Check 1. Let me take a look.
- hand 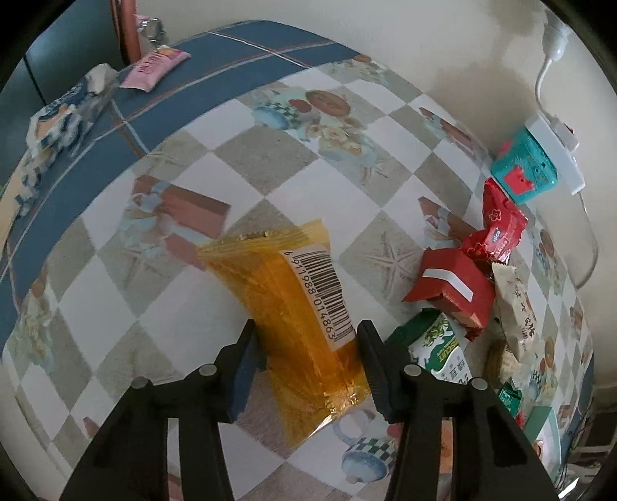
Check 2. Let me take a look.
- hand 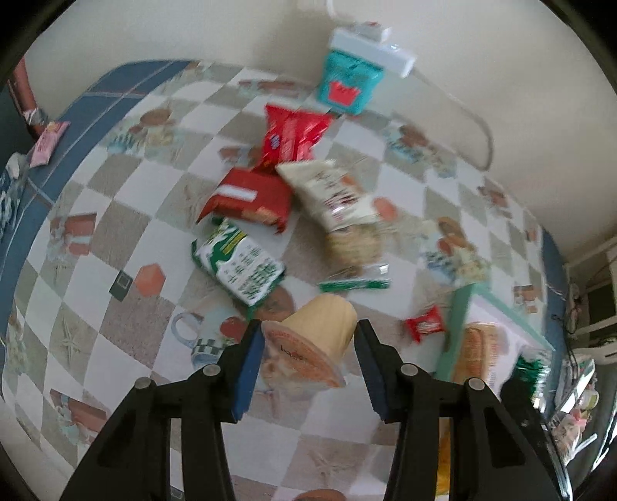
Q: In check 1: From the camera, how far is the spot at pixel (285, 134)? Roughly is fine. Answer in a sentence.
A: Looking through the camera, the spot at pixel (285, 134) is about 18 centimetres away.
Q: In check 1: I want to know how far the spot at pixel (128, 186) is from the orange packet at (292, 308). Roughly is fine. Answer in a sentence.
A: Going straight from the spot at pixel (128, 186) to the orange packet at (292, 308) covers 17 centimetres.
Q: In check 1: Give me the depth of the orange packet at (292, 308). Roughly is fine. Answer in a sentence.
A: The image puts the orange packet at (292, 308) at a depth of 10 centimetres.
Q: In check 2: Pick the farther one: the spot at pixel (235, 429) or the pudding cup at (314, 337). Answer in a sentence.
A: Between the spot at pixel (235, 429) and the pudding cup at (314, 337), the one lying at greater depth is the spot at pixel (235, 429).
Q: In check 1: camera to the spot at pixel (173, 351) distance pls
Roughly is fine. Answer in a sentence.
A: Along the camera's viewing axis, the spot at pixel (173, 351) is 12 centimetres out.
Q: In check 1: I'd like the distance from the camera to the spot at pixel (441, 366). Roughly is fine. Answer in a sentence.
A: The spot at pixel (441, 366) appears at a camera distance of 12 centimetres.
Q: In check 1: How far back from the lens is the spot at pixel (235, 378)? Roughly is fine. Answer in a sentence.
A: The camera is separated from the spot at pixel (235, 378) by 7 centimetres.
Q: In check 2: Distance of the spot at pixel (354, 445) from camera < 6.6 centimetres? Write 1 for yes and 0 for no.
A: 0
